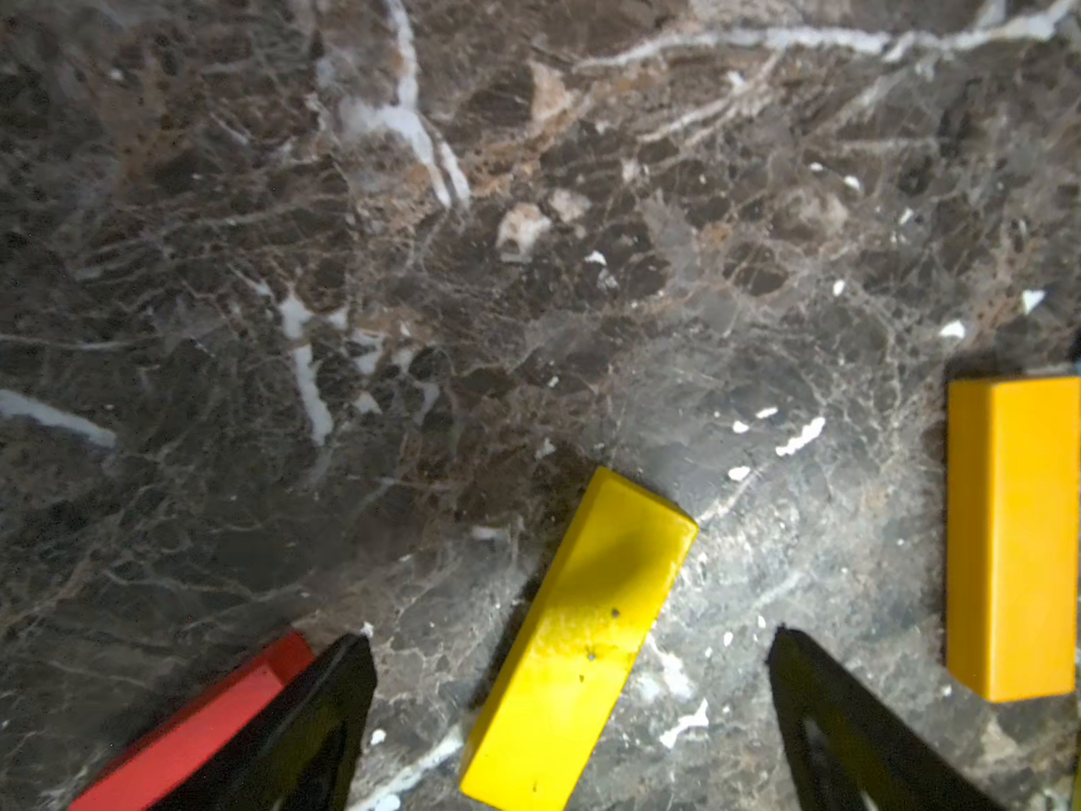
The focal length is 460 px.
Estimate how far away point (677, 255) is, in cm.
13.0
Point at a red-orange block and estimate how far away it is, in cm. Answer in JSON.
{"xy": [209, 724], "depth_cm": 11.3}
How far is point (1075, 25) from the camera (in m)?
0.136
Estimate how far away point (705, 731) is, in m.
0.139
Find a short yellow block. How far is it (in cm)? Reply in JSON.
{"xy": [580, 647], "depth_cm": 11.7}
